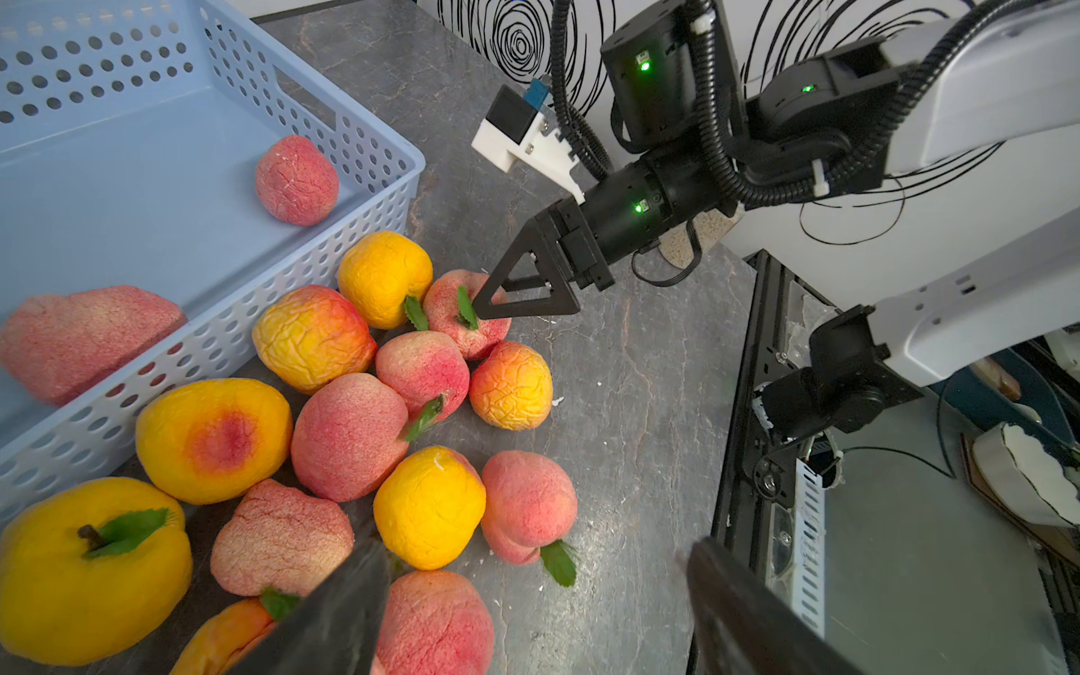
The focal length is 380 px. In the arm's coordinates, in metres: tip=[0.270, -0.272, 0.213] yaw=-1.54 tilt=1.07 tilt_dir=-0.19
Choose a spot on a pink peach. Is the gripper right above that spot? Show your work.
Pink peach: at (436, 619)
Where the gripper would land: (438, 578)
Offset right in the picture ≈ -0.002 m
Offset up in the picture ≈ -0.017 m
Picture right, in the arm's axes = (cos(yaw), sin(yaw)) = (cos(-1.54), sin(-1.54)) = (0.031, -1.000)
Picture up, in the arm's axes = (-sin(yaw), cos(yaw)) = (1.000, 0.031)
Move = offset right * picture right + offset up * picture up = -0.002 * (0.031, -1.000) + (-0.017) * (1.000, 0.031) = (-0.017, 0.001) m
New position = tip + move = (0.270, -0.272) + (-0.017, 0.001) = (0.253, -0.271) m
Distance to move = sqrt((-0.017)^2 + 0.001^2) = 0.017 m
Lined up (within 0.02 m)? 0.017 < 0.02, so yes
